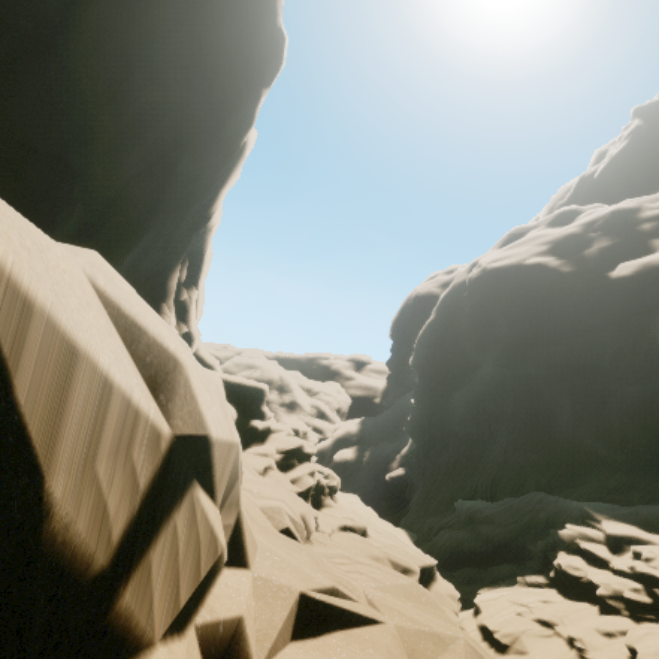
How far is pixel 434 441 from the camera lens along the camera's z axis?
52117mm

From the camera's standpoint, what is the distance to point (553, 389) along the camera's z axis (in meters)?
34.9

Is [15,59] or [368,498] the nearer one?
[15,59]

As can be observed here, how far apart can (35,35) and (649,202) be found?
4623 centimetres

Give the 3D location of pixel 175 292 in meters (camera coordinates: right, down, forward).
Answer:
(-8.61, -1.88, 27.40)

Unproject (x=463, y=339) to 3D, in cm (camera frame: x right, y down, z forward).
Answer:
(1419, 144, 5042)

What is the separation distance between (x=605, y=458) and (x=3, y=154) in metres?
33.2

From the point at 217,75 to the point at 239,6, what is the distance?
2288 millimetres

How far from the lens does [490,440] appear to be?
43.5 m

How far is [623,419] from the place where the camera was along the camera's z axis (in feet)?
89.2

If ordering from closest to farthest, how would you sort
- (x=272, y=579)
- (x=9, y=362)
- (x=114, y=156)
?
(x=9, y=362) < (x=272, y=579) < (x=114, y=156)

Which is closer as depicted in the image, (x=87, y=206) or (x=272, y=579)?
(x=272, y=579)

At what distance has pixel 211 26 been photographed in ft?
58.8

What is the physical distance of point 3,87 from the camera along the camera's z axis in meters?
14.7

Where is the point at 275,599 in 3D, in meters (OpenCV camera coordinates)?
(-0.33, 1.69, 2.78)

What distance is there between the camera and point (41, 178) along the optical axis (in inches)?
628

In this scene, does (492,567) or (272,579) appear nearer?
(272,579)

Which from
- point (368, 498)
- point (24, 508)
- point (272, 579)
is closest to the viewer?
point (24, 508)

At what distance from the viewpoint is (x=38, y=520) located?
99 centimetres

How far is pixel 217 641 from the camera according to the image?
2.19 metres

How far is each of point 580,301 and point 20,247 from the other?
41035 mm

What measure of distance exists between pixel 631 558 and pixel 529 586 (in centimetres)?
413

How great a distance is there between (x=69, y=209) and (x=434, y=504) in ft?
130
